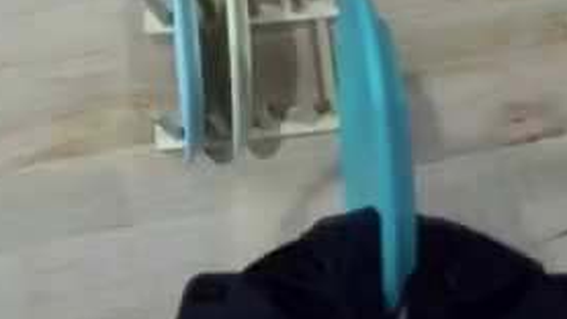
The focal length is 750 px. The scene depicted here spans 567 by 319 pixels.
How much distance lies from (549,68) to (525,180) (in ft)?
0.24

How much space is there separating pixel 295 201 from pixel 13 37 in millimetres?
192

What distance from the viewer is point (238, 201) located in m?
0.45

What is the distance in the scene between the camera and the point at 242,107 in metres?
0.36

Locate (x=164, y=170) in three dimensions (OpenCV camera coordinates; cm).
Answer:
(-6.8, 0.7, 45.2)

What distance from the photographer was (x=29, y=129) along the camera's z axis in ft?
1.51

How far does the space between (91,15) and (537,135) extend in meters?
0.28

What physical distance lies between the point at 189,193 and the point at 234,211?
28 mm

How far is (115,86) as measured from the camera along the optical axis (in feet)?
1.51

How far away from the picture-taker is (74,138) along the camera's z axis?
457 millimetres

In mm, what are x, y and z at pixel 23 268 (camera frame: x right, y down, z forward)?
(-145, 63, 449)

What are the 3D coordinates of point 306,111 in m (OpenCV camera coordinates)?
(0.014, -0.028, 0.446)

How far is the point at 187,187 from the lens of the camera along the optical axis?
17.71 inches

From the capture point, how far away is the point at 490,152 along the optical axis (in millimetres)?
443

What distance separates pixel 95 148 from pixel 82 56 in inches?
2.19

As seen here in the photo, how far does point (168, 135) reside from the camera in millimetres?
439

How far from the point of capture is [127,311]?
0.44 meters
